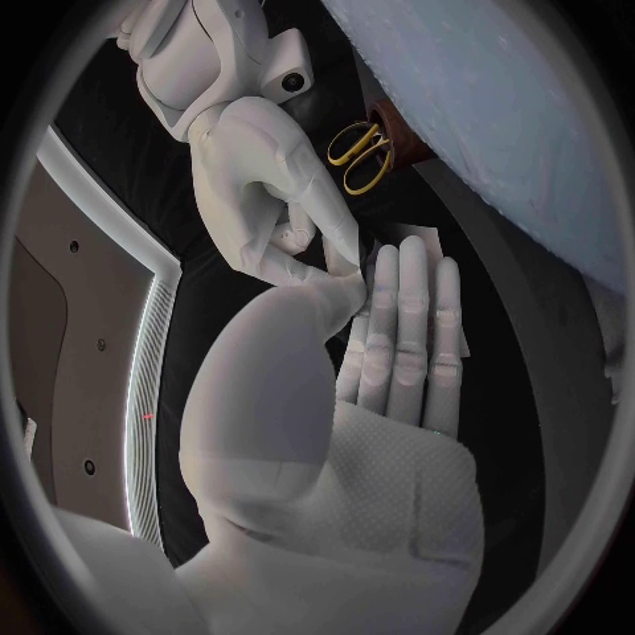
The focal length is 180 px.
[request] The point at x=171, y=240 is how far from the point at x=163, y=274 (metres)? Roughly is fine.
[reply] 0.23 metres
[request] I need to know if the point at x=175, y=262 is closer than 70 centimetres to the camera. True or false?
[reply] False
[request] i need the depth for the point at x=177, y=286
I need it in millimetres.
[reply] 1172 millimetres
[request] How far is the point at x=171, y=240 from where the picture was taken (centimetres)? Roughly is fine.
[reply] 108 centimetres
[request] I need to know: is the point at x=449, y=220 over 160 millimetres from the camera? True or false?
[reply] True
